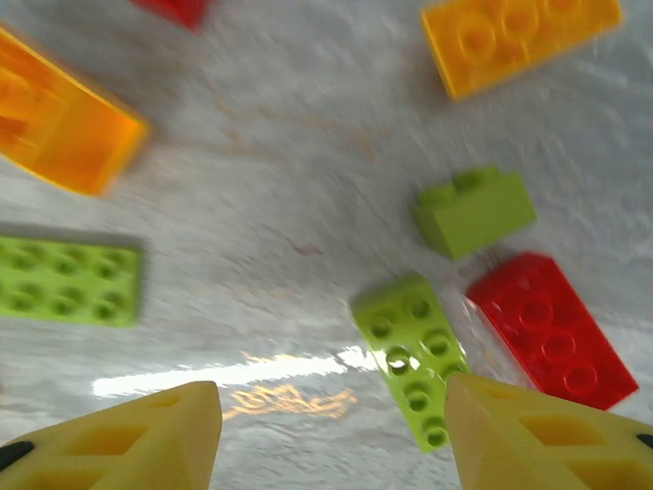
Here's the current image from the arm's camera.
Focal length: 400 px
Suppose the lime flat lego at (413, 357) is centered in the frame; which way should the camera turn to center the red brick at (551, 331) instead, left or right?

Right.

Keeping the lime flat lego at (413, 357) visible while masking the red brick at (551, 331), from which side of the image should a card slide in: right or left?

Right.

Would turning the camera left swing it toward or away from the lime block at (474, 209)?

Away from.

